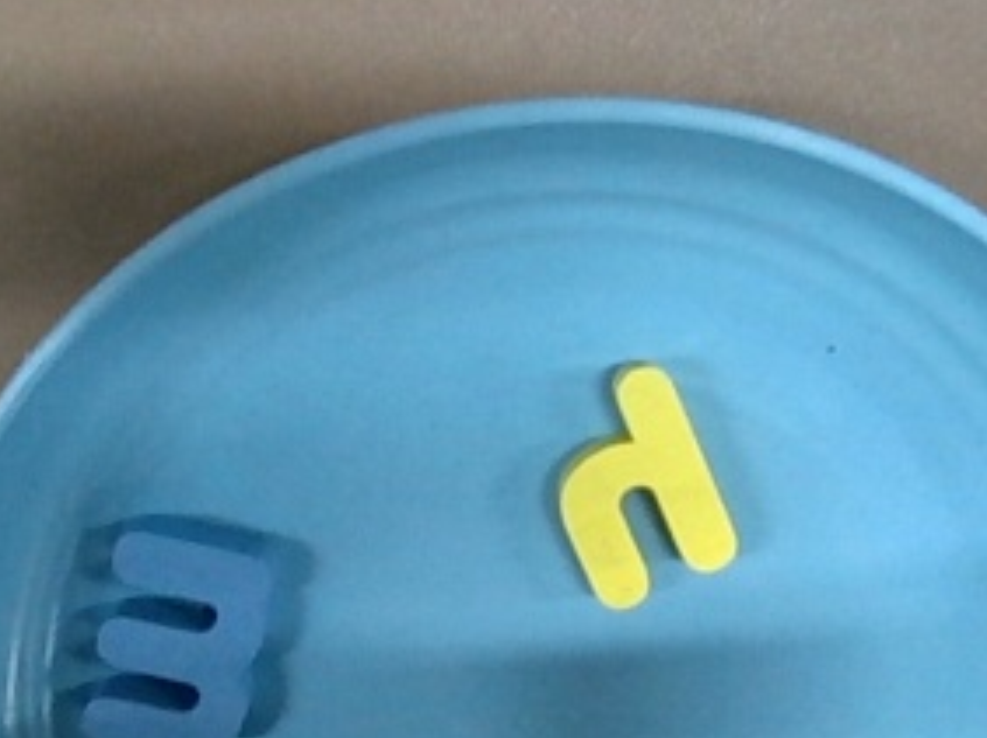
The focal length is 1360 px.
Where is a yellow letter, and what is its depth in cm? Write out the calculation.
Pixel: (659, 459)
Endpoints: (560, 516), (701, 456)
Size in pixels = sqrt((701 - 560)**2 + (516 - 456)**2) = 153 px
Actual size ~ 2.3 cm
Distance = focal length * actual size / size in pixels = 1360 * 2.3 / 153 = 20.4 cm
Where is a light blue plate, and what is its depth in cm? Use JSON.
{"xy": [960, 659], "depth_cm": 21.8}
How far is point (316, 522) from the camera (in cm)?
20.8
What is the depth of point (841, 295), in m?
0.20
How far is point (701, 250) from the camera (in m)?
0.20
